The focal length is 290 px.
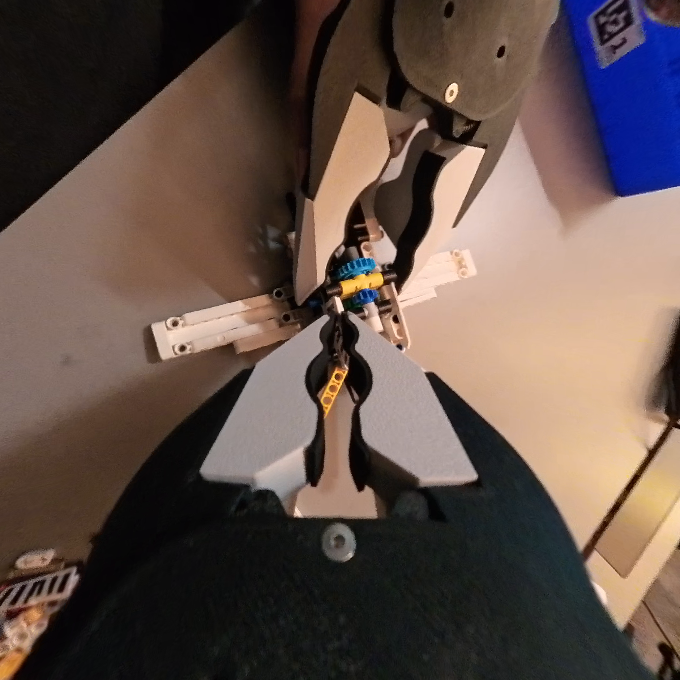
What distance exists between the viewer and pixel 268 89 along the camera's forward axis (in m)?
0.183

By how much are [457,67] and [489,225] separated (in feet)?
0.535

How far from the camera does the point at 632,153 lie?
0.259m

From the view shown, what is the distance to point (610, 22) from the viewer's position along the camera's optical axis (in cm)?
22.6

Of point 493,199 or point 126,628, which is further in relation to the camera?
point 493,199

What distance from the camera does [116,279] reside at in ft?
0.560

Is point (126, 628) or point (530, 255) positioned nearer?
point (126, 628)

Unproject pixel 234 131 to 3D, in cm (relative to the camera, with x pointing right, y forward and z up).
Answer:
(-6.5, 18.0, 12.9)

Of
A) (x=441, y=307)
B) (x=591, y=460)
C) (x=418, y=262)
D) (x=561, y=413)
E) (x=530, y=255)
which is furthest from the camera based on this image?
(x=591, y=460)

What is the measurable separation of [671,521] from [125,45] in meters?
0.744

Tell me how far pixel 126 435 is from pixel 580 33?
463mm

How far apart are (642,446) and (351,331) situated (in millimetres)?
456

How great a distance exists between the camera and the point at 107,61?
0.155m

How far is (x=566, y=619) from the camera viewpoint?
4.1cm

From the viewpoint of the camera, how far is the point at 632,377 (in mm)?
334

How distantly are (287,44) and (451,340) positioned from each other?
23.5 cm

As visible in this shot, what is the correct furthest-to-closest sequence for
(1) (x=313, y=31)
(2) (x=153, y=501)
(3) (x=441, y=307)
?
1. (3) (x=441, y=307)
2. (1) (x=313, y=31)
3. (2) (x=153, y=501)

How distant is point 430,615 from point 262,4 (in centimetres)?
28.3

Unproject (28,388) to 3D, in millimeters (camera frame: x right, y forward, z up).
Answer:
(-175, 164, -28)

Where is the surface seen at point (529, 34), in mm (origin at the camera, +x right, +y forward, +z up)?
(72, 111, 116)

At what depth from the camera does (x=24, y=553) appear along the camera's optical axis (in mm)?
172

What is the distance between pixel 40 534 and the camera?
17.4 cm

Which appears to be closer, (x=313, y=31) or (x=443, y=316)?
(x=313, y=31)
